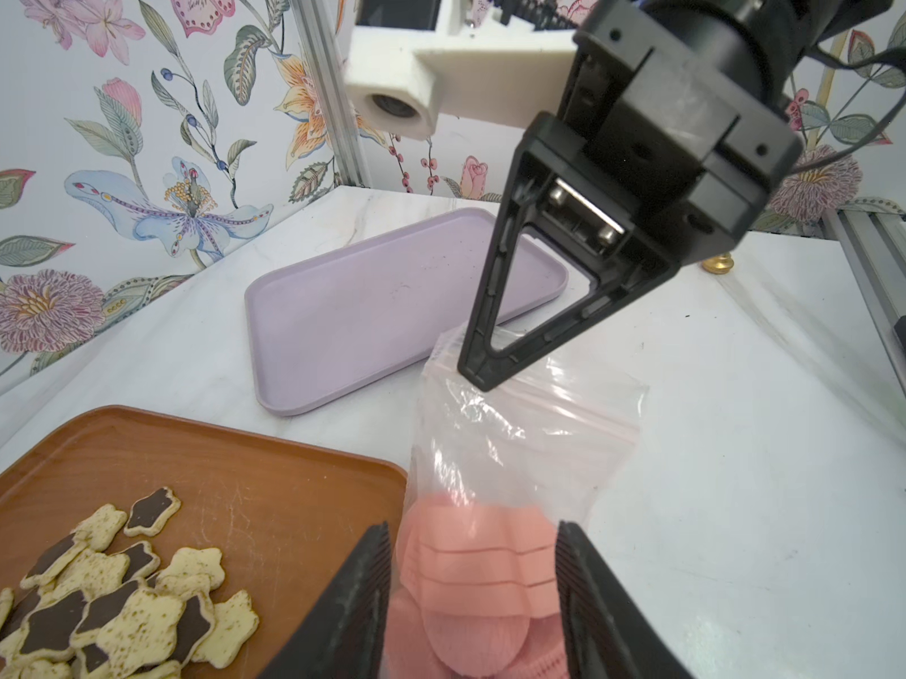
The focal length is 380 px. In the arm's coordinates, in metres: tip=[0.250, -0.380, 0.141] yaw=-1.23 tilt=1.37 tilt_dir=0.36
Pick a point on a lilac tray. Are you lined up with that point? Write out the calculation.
Lilac tray: pixel (350, 314)
Going straight down, the gripper lands: below the image
Error right in the image ≈ -0.136 m
Error up in the image ≈ 0.269 m
Image right, in the arm's axes = (cos(yaw), sin(yaw)) = (cos(-1.23), sin(-1.23)) = (0.334, -0.942)
Image up, in the arm's axes = (-sin(yaw), cos(yaw)) = (0.942, 0.334)
Move = error right × image right + error up × image up = -0.136 × (0.334, -0.942) + 0.269 × (0.942, 0.334) = (0.208, 0.218) m
Target = tip + move = (0.250, -0.380) + (0.208, 0.218) = (0.458, -0.162) m
Length of the move = √(0.208² + 0.218²) = 0.301 m
Lined up (within 0.02 m)? 0.301 ≥ 0.02, so no
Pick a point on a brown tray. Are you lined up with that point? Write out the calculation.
Brown tray: pixel (282, 503)
Going straight down, the gripper lands: below the image
Error right in the image ≈ -0.135 m
Error up in the image ≈ 0.085 m
Image right, in the arm's axes = (cos(yaw), sin(yaw)) = (cos(-1.23), sin(-1.23)) = (0.334, -0.942)
Image up, in the arm's axes = (-sin(yaw), cos(yaw)) = (0.942, 0.334)
Move = error right × image right + error up × image up = -0.135 × (0.334, -0.942) + 0.085 × (0.942, 0.334) = (0.035, 0.156) m
Target = tip + move = (0.250, -0.380) + (0.035, 0.156) = (0.285, -0.224) m
Length of the move = √(0.035² + 0.156²) = 0.160 m
Lined up (within 0.02 m)? 0.160 ≥ 0.02, so no
